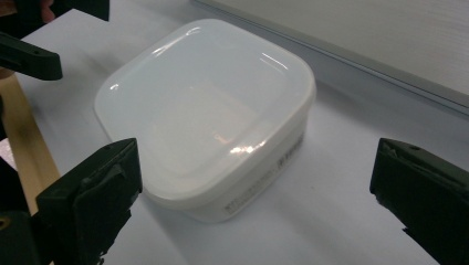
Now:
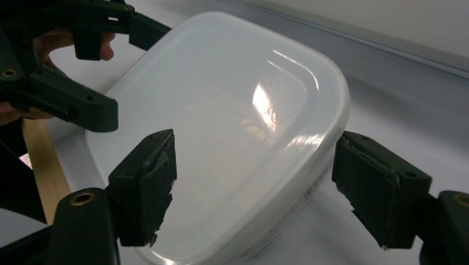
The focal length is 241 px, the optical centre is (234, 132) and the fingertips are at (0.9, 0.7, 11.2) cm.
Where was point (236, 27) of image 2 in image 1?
[230, 30]
